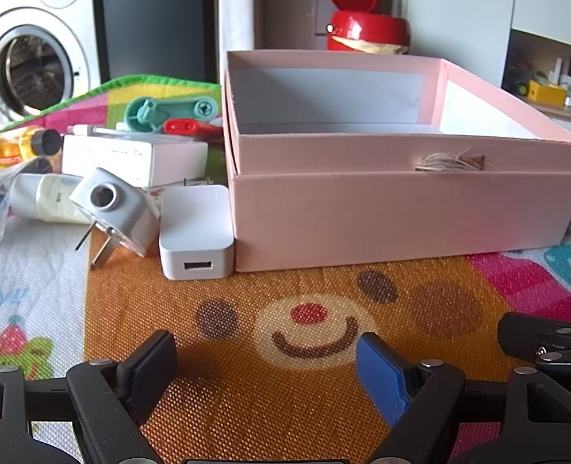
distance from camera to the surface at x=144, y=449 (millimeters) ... 64
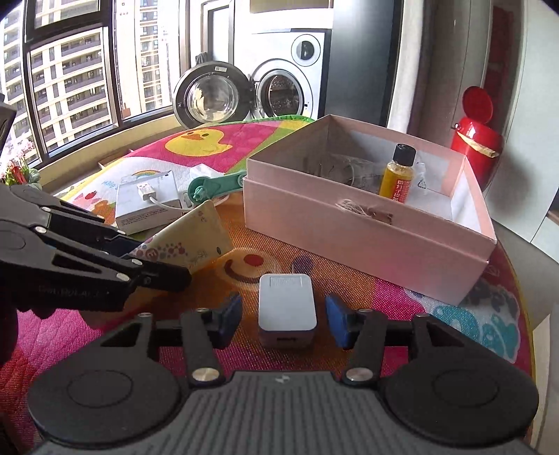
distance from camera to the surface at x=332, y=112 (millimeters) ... 1207
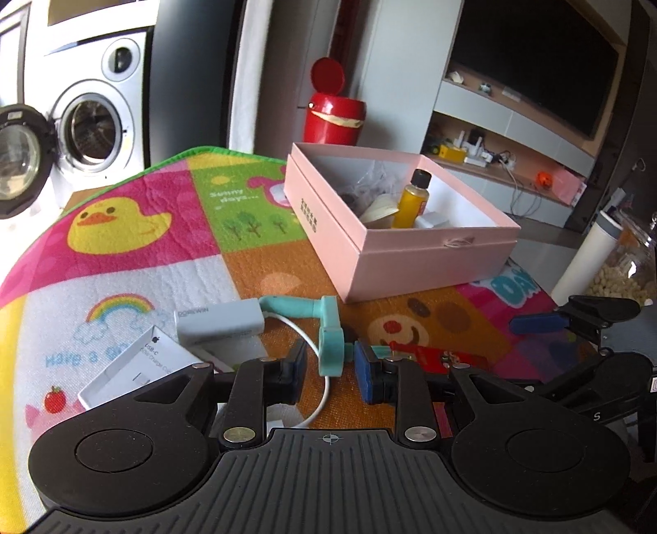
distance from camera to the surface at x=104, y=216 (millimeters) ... 265
